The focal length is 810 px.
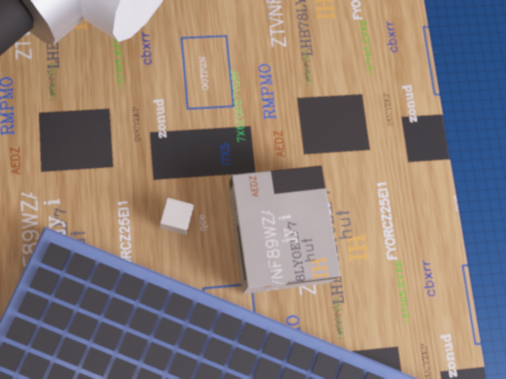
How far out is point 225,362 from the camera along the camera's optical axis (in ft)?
1.905

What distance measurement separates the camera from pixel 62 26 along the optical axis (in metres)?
0.547

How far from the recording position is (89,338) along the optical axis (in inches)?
22.50

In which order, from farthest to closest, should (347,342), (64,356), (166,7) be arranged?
(166,7) → (347,342) → (64,356)

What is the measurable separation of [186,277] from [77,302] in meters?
0.082

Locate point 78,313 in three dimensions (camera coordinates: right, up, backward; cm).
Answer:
(-12.3, -8.8, -57.5)

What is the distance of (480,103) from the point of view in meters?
1.696

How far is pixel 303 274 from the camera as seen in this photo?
581 mm

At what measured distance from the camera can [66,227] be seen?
1.988 feet

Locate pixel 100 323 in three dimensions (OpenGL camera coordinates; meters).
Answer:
(-0.108, -0.095, -0.578)

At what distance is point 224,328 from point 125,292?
7.6cm

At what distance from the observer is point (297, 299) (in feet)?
2.007

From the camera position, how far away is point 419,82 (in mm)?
667

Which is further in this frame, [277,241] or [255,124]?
[255,124]

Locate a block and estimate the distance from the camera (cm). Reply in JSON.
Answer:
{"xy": [176, 216], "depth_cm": 59.7}

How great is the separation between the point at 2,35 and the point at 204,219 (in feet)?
0.647

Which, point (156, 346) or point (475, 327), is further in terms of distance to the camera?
point (475, 327)

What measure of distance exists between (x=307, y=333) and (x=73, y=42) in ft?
0.953
